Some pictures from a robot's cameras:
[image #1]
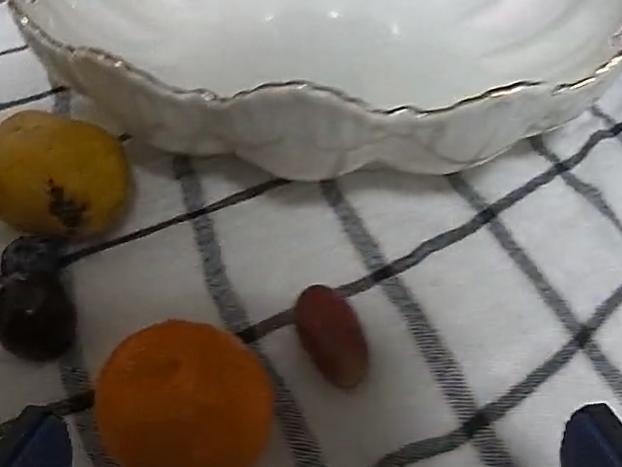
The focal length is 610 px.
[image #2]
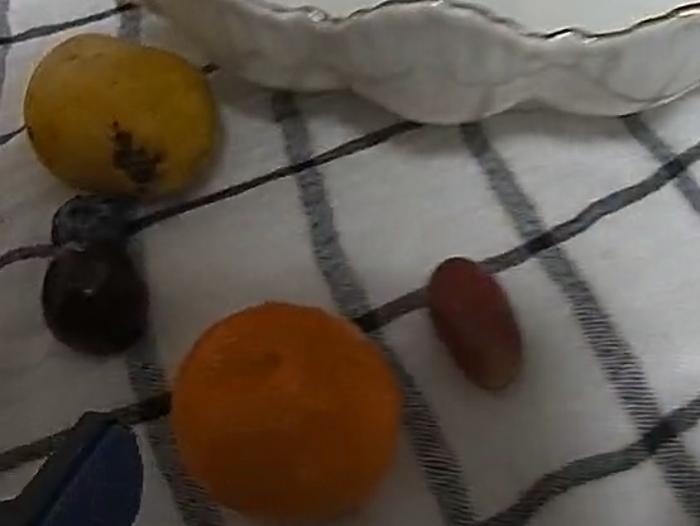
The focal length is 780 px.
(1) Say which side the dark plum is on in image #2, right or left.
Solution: Left
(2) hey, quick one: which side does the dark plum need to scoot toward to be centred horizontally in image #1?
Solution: Right
